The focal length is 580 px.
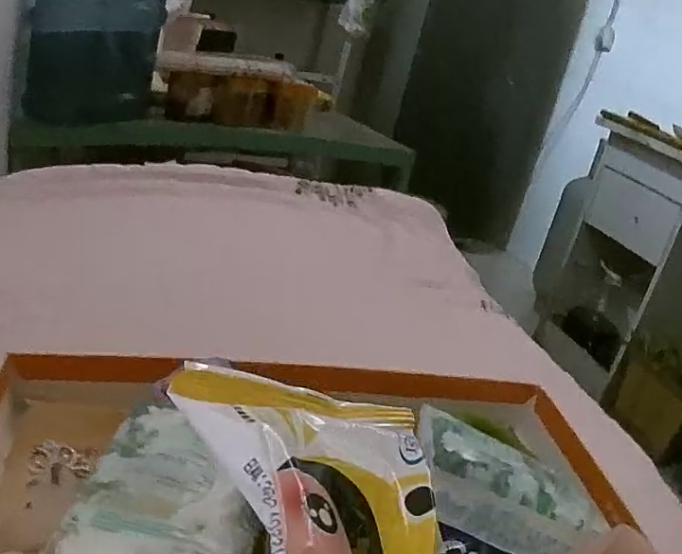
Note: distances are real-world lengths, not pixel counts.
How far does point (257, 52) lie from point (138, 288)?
6.826ft

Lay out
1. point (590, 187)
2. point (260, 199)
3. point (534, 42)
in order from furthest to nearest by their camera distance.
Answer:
1. point (534, 42)
2. point (590, 187)
3. point (260, 199)

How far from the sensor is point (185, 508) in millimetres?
158

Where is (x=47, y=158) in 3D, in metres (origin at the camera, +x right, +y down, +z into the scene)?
(-0.562, -0.258, 1.023)

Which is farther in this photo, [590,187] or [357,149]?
[590,187]

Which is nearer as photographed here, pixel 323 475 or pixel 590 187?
pixel 323 475

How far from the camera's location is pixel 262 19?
2.216 m

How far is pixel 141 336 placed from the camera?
0.356 m

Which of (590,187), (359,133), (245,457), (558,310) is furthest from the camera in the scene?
(558,310)

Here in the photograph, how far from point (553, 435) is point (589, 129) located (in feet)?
7.307

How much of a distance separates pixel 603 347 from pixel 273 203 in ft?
4.074

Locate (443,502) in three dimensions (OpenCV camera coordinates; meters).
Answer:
(0.035, 0.075, 0.182)

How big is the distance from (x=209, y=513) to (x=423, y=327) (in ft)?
1.034

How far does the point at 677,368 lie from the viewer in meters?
1.292

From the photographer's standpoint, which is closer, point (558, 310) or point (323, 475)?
point (323, 475)

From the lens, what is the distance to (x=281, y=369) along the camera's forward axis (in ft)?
0.957

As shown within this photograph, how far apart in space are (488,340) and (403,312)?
0.237 feet

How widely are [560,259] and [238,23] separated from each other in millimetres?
1528

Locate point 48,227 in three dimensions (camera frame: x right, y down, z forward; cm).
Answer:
(-26.6, -5.8, 49.1)

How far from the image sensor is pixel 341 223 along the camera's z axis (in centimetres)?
63.0

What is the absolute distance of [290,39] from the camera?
230.2cm

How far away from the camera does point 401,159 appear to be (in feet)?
4.041

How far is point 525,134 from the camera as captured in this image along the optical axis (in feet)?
7.933
